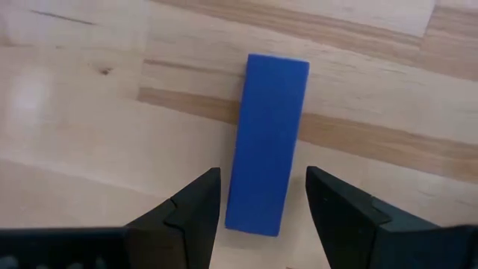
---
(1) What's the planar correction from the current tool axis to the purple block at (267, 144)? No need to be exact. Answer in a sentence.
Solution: The end effector points straight at the purple block at (267, 144) after shifting 1 millimetre left and 17 millimetres up.
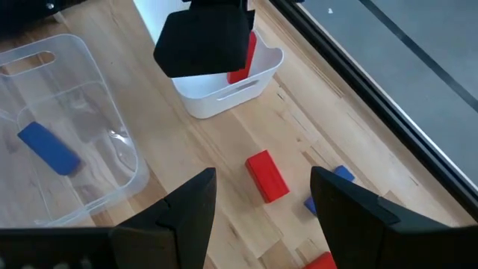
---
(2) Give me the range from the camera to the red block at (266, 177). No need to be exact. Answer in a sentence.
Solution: The camera sees the red block at (266, 177) at a depth of 300 millimetres.
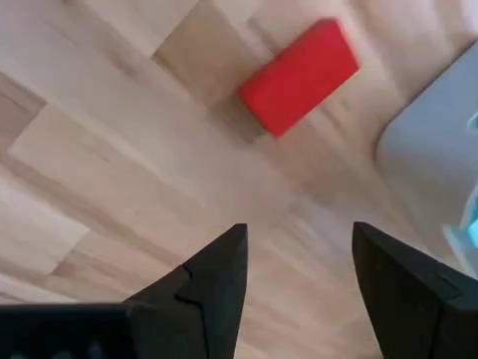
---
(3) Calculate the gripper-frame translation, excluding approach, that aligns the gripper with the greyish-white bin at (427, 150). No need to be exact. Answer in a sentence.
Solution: The end effector points straight at the greyish-white bin at (427, 150) after shifting 72 millimetres right and 10 millimetres up.
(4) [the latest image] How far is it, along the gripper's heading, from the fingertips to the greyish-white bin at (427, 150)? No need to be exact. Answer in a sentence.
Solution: Projected onto the approach axis, the distance from the fingertips to the greyish-white bin at (427, 150) comes to 73 millimetres.
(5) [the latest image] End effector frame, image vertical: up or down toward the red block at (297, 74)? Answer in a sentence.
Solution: Pointing the TCP at the red block at (297, 74) means moving it in the image up.
